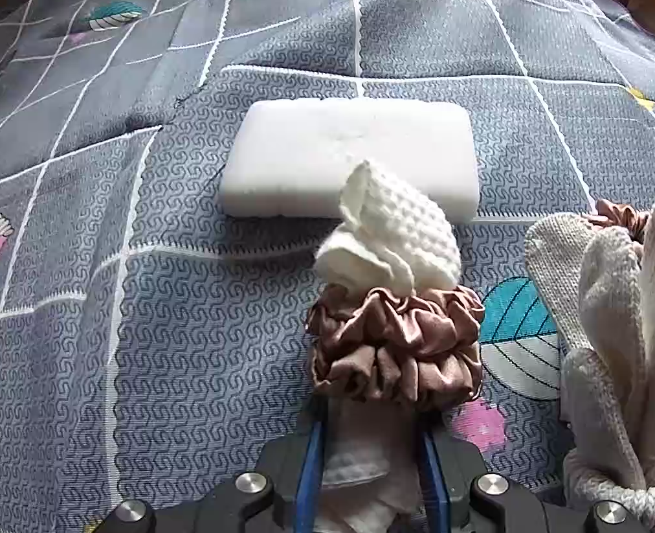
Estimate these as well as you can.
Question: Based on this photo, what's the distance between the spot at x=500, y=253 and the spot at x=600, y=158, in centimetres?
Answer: 10.0 cm

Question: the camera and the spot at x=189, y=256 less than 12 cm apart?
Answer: no

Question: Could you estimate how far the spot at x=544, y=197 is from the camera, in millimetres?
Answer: 164 mm

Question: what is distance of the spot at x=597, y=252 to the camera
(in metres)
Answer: 0.079 m

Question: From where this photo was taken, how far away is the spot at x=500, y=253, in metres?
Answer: 0.150 m

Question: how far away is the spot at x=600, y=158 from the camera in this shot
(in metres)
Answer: 0.175 m

